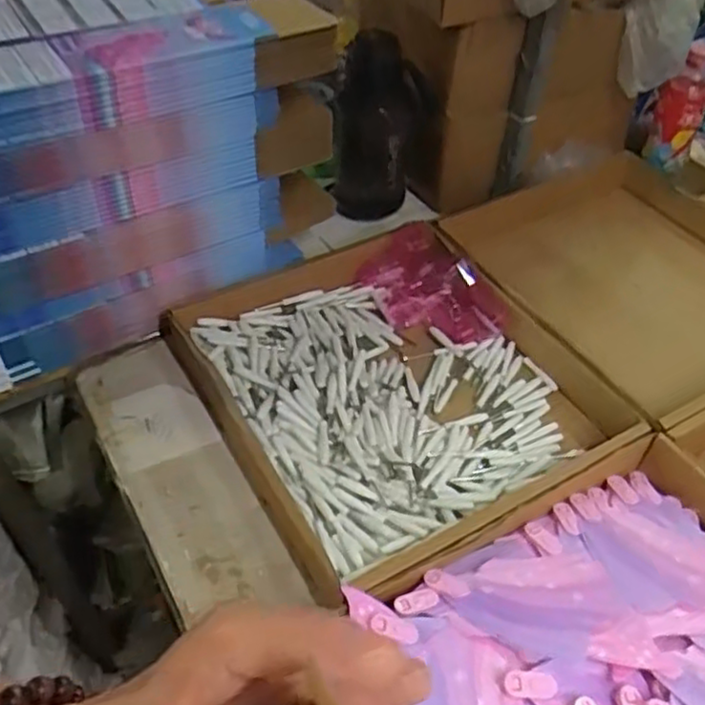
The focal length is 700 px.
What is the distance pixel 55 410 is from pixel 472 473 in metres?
0.499

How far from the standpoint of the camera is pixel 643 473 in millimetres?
666

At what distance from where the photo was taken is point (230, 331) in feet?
2.527

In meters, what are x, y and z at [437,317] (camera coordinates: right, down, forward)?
(0.100, -0.041, 0.816)

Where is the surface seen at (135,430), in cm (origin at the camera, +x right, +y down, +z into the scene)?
(-22.2, 7.9, 71.3)

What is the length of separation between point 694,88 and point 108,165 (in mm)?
736

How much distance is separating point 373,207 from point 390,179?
0.043m

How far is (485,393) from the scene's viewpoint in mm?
751

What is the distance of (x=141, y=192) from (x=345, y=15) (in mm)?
461

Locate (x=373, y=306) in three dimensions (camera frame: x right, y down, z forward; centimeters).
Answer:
(2.6, -5.6, 84.5)

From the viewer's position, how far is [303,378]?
73.0cm

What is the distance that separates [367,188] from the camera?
91.9 centimetres

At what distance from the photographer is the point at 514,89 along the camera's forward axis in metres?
0.860

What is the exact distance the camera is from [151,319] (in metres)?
0.784

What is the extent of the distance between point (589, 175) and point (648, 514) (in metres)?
0.515

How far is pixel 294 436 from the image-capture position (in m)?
0.666

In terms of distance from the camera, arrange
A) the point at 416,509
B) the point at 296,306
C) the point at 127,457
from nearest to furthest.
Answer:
the point at 416,509 → the point at 127,457 → the point at 296,306

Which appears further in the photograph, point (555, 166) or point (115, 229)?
point (555, 166)

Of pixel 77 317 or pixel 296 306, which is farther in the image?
pixel 296 306

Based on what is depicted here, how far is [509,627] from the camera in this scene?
0.528 metres

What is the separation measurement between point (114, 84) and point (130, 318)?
10.09 inches

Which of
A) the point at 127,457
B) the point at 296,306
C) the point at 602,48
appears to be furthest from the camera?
the point at 602,48

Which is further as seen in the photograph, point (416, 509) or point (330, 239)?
point (330, 239)
